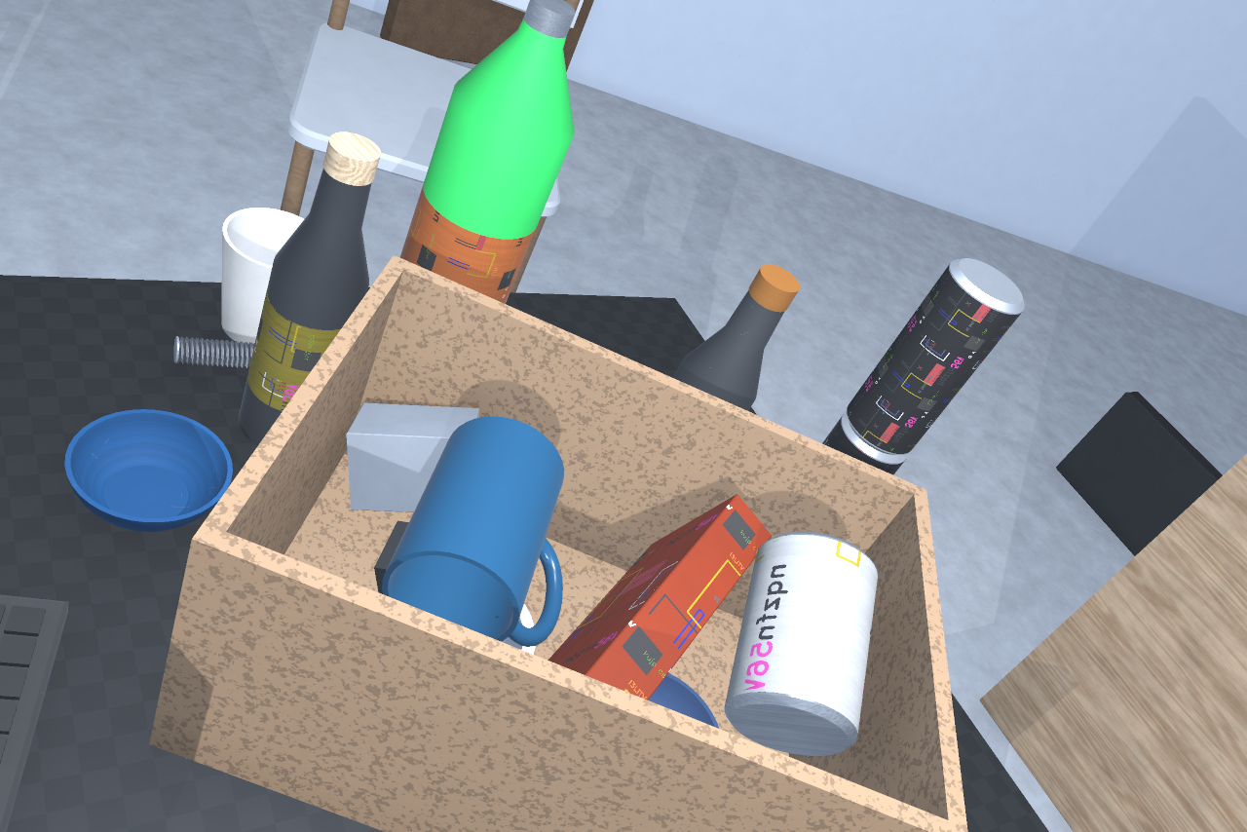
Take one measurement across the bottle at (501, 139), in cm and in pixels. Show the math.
True span ≈ 8.4 cm
Endpoints: (445, 116), (561, 163)
Span in pixels = √((561 − 445)² + (163 − 116)²) = 125 px
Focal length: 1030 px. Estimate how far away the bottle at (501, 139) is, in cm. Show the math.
Depth = focal length × true span ÷ span in pixels = 1030 × 8.4 ÷ 125 = 69.2 cm
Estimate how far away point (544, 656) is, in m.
0.680
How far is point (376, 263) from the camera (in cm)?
217.0
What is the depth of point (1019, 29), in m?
3.305
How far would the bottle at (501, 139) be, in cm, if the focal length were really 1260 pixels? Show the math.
Depth = focal length × true span ÷ span in pixels = 1260 × 8.4 ÷ 125 = 84.7 cm
